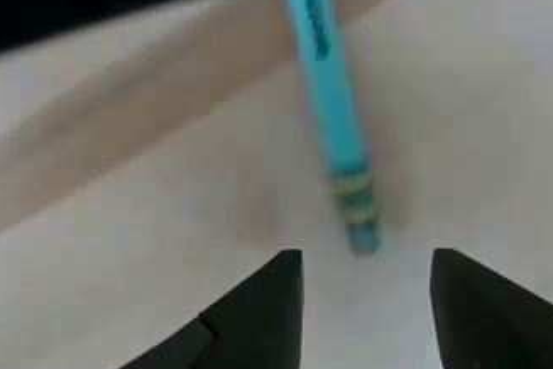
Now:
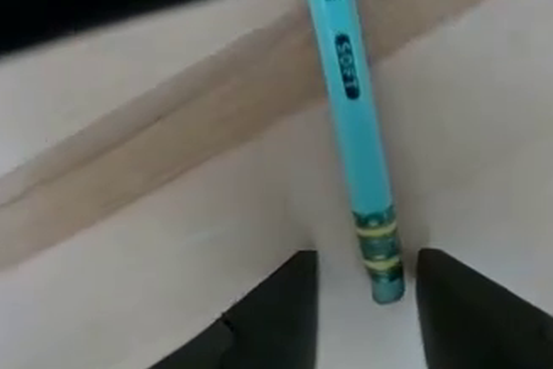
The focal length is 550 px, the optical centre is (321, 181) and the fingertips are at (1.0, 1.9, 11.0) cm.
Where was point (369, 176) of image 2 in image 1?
[342, 132]
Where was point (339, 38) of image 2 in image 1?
[309, 0]
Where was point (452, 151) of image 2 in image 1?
[422, 107]
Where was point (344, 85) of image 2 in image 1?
[314, 45]
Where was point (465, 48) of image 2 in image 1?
[429, 10]
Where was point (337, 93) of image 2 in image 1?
[307, 54]
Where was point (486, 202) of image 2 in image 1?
[457, 155]
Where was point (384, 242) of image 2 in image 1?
[360, 196]
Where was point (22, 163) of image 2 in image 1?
[3, 132]
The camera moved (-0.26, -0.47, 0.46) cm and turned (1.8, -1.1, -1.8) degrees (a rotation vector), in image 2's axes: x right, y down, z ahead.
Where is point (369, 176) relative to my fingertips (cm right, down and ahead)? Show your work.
Match in image 1: (342, 132)
Lens distortion: small
Without the rotation = (342, 132) rotated by (-1.8, 1.1, 1.8) degrees = (354, 150)
Parallax in y = 150 − 176 = -26 px
Pixels from centre = 150 − 181 = -31 px
Depth = (focal length × move down − pixels from centre × move ahead) / parallax = (550 × (-0.47) − (-31) × 0.46) / (-26) = (-258.5 − (-14.26)) / (-26) = -244.24 / (-26) = 9.4 cm
Right of the camera = (x − centre x) × depth / focal length = (369 − 321) × 9.4 / 550 = 0.8 cm
Down from the camera = (y − centre y) × depth / focal length = (176 − 181) × 9.4 / 550 = -0.1 cm
From the fingertips = (right, down, depth) − fingertips = (0.8, -0.1, 9.4) − (1.0, 1.9, 11.0) = (-0.2, -2.0, -1.6) cm
Between the fingers? no
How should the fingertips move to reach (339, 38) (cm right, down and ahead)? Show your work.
Match in image 1: (309, 0)
Lens distortion: small
Without the rotation = (309, 0) rotated by (-1.8, 1.1, 1.8) degrees = (325, 19)
Parallax in y = 19 − 38 = -19 px
Pixels from centre = 19 − 181 = -162 px
Depth = (focal length × move down − pixels from centre × move ahead) / parallax = (550 × (-0.47) − (-162) × 0.46) / (-19) = (-258.5 − (-74.52)) / (-19) = -183.98 / (-19) = 9.7 cm
Right of the camera = (x − centre x) × depth / focal length = (339 − 321) × 9.7 / 550 = 0.3 cm
Down from the camera = (y − centre y) × depth / focal length = (38 − 181) × 9.7 / 550 = -2.5 cm
From the fingertips = (right, down, depth) − fingertips = (0.3, -2.5, 9.7) − (1.0, 1.9, 11.0) = (-0.7, -4.4, -1.3) cm
Between the fingers? no
